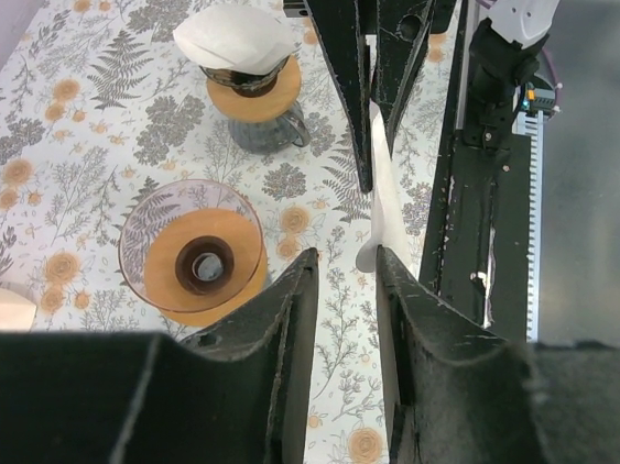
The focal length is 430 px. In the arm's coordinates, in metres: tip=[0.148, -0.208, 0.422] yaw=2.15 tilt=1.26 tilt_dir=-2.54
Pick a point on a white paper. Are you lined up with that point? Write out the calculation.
White paper: pixel (238, 37)
Where the gripper would land if lowered straight down: (362, 347)
Error right in the image ≈ -0.136 m
Error up in the image ≈ 0.321 m
Image right, in the arm's axes = (cos(yaw), sin(yaw)) = (cos(2.15), sin(2.15)) = (-0.547, 0.837)
Image up, in the arm's axes = (-sin(yaw), cos(yaw)) = (-0.837, -0.547)
Move = error right × image right + error up × image up = -0.136 × (-0.547, 0.837) + 0.321 × (-0.837, -0.547) = (-0.194, -0.289) m
New position = tip + move = (0.148, -0.208) + (-0.194, -0.289) = (-0.046, -0.497) m
Distance to move = √((-0.194)² + (-0.289)²) = 0.348 m
Lined up (within 0.02 m)? 0.348 ≥ 0.02, so no
